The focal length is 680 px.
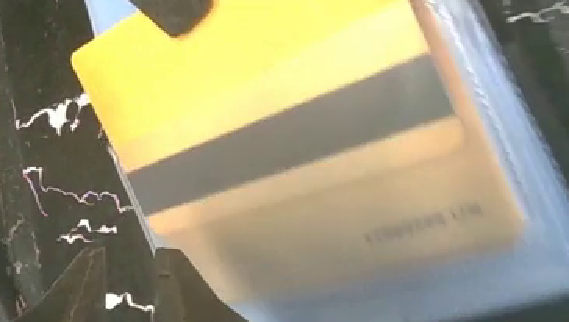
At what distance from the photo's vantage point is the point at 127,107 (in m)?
0.167

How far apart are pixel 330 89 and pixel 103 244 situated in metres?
0.100

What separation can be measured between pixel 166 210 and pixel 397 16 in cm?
7.2

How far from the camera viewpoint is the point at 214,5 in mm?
148

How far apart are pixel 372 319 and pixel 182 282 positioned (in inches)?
2.15

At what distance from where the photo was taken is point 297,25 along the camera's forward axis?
0.143 m

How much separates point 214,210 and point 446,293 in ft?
0.176

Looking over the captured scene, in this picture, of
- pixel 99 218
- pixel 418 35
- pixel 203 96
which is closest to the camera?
pixel 418 35

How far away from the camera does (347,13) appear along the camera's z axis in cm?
13.9

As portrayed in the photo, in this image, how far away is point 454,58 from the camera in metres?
0.140

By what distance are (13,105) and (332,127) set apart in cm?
13.7

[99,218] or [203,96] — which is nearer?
[203,96]

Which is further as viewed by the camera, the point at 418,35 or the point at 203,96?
the point at 203,96

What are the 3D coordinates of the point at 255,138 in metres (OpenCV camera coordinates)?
(-0.007, -0.005, 0.154)

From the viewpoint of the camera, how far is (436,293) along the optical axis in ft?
0.482

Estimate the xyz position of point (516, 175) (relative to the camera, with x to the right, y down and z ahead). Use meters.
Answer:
(0.042, 0.003, 0.139)

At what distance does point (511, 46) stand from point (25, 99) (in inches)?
6.18

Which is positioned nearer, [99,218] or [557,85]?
[557,85]

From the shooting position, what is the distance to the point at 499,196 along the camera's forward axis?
0.139 meters

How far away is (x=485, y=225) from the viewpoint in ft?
0.461

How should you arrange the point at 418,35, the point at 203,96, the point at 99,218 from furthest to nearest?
the point at 99,218 → the point at 203,96 → the point at 418,35

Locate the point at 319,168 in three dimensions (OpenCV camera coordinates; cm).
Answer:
(0.7, 0.2, 15.0)

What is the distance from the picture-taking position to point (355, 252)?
15.1cm
